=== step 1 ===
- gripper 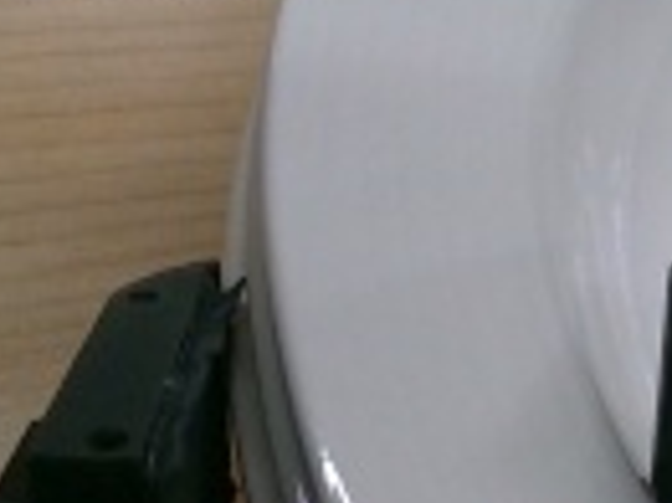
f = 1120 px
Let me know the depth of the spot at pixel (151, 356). 0.080 m
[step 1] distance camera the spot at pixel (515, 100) 0.100 m
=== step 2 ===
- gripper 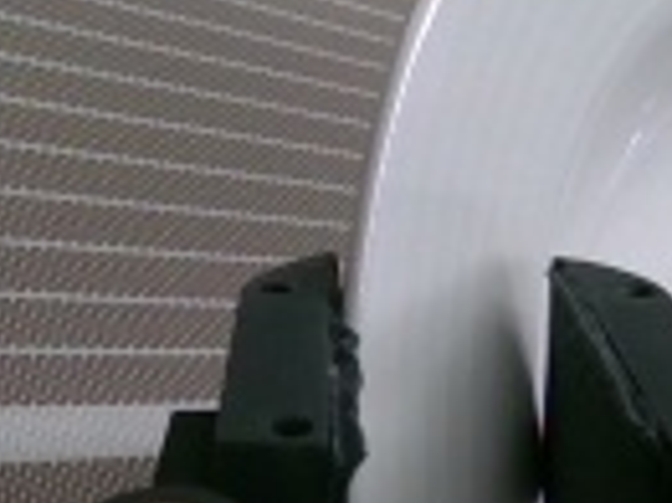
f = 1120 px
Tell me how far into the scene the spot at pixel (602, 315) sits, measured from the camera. 0.088 m
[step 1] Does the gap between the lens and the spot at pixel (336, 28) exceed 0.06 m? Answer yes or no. yes
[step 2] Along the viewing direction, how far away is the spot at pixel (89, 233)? 0.246 m
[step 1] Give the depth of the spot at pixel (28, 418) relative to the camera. 0.131 m
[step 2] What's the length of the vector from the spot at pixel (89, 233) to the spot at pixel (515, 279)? 0.162 m
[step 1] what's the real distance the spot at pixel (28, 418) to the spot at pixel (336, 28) 0.063 m
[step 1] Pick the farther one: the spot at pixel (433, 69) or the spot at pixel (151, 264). the spot at pixel (151, 264)
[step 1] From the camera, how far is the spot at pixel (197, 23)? 0.175 m
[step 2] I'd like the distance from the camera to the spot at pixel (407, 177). 0.094 m
